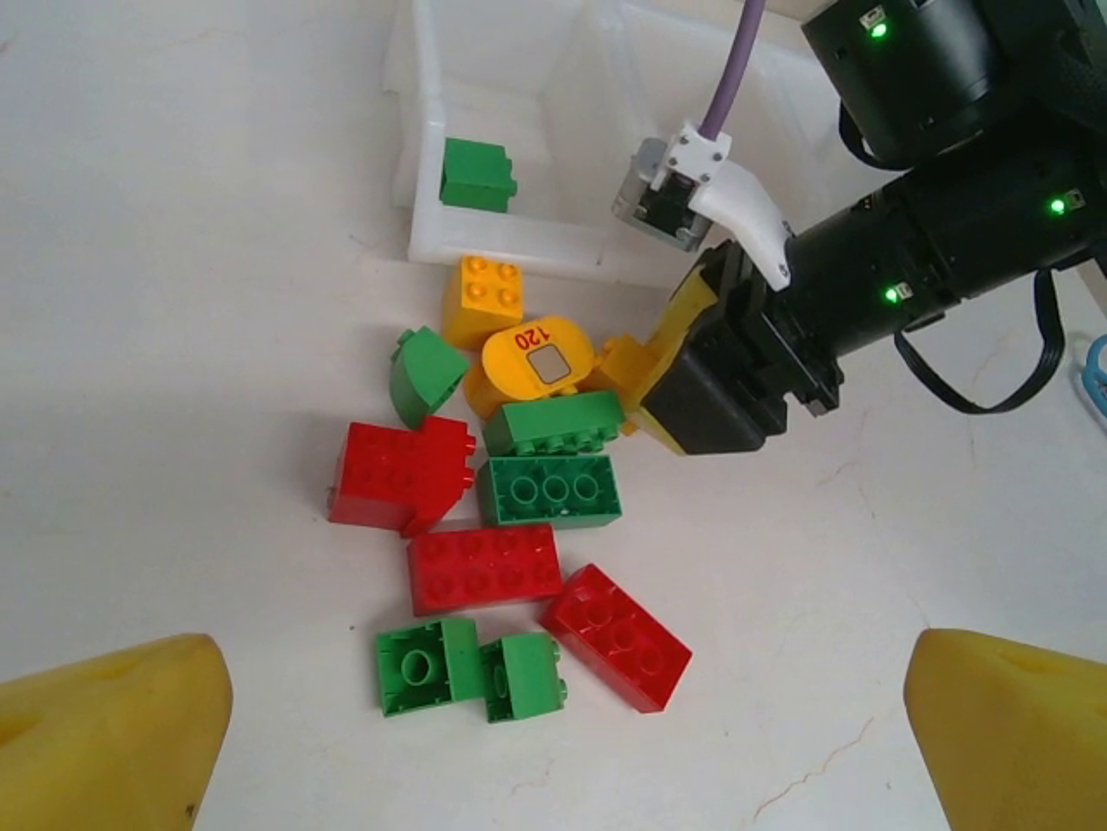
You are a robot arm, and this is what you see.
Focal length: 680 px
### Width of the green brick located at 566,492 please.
About 31 mm

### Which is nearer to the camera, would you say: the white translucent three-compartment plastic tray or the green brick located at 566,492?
The green brick

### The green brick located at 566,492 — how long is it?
About 67 mm

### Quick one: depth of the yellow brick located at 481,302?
About 326 mm

